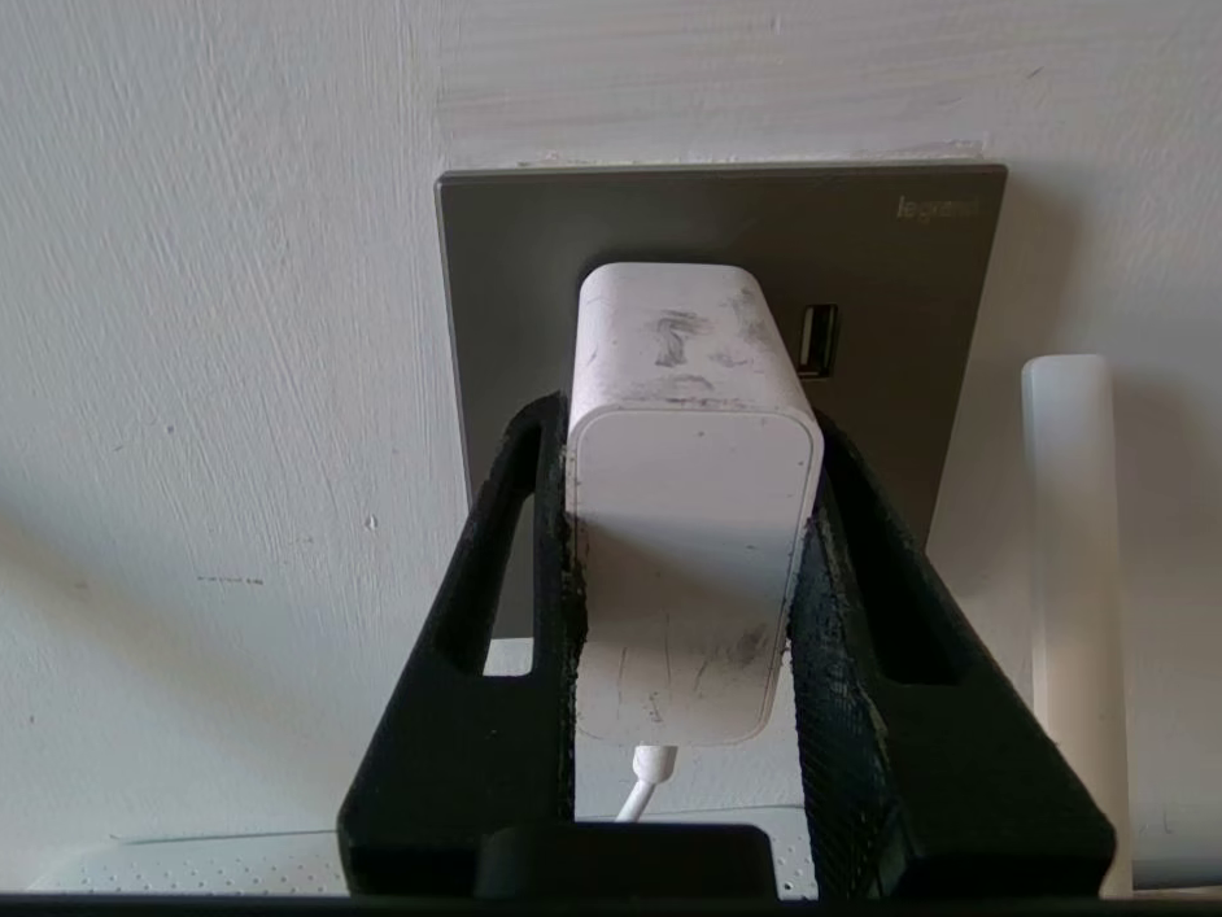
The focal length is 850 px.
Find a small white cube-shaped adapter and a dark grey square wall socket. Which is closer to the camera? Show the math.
Small white cube-shaped adapter: at (693, 503), depth ≈ 10.1 cm
Dark grey square wall socket: at (721, 230), depth ≈ 12.9 cm
Depths: 10.1 < 12.9
Closer to the camera: small white cube-shaped adapter
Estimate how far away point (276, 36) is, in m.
0.12
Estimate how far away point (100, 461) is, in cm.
15.6
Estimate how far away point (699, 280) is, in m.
0.12
